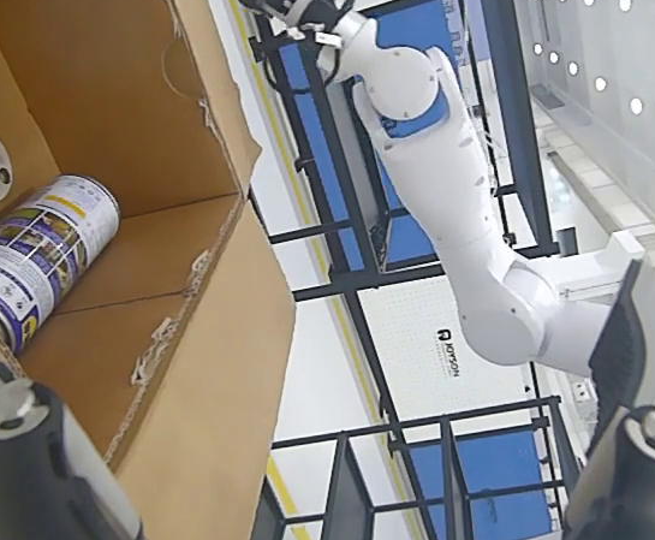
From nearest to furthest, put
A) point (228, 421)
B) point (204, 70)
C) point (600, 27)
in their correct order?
point (228, 421), point (204, 70), point (600, 27)

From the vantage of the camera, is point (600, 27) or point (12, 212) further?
point (600, 27)

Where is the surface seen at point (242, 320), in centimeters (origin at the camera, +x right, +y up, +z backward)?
(-6.2, -3.6, -42.2)

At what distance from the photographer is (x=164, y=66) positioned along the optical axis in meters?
0.451

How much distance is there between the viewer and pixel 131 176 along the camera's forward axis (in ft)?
1.641

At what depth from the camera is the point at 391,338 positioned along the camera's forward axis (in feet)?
12.248

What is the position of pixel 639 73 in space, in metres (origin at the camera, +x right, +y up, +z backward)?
(3.132, 1.959, -5.512)

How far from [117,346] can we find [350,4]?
0.458 meters

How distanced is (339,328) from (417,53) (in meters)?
3.095

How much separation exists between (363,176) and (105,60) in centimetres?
82.1

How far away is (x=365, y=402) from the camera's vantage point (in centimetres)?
382.2

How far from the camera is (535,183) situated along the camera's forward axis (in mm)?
1049

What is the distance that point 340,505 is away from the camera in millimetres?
1611

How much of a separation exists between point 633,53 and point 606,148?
100.6 cm

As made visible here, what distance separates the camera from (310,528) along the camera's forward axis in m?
2.355

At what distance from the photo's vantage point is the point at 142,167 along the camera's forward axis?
495 mm

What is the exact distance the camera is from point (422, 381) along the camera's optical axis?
387.4 cm

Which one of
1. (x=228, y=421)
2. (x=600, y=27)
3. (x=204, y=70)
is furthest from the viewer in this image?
(x=600, y=27)

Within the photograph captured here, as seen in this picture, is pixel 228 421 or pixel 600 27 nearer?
pixel 228 421

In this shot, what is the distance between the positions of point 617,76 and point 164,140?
647.4 cm

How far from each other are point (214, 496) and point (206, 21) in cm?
38.9

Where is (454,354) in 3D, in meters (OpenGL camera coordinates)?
(0.825, -0.544, -3.734)
